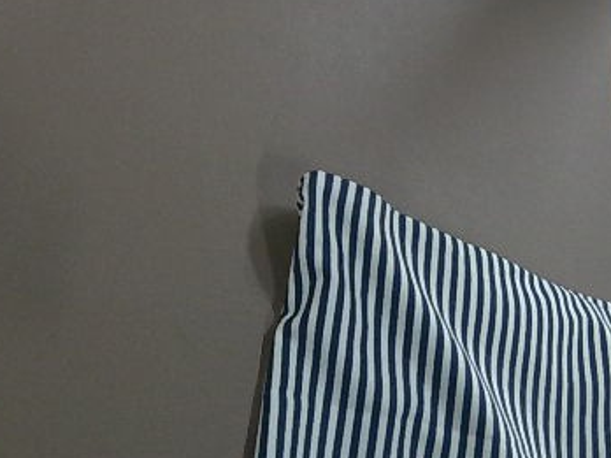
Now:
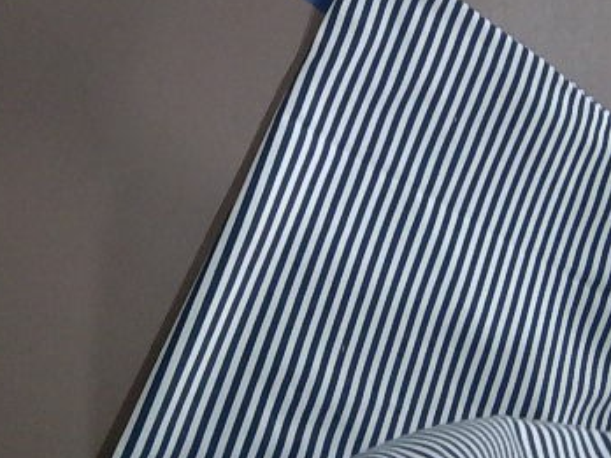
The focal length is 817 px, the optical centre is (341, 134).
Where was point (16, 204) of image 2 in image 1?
out of view
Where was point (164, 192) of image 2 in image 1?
out of view
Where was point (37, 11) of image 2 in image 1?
out of view
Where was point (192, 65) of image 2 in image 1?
out of view
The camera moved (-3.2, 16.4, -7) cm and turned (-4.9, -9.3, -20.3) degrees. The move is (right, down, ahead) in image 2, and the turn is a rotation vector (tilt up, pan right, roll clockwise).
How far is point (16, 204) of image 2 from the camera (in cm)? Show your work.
Same point in image 1: out of view, so can't triangulate
Depth by eye ≈ 29.2 cm
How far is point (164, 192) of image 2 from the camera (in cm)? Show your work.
Same point in image 1: out of view, so can't triangulate
Depth by eye ≈ 31.4 cm
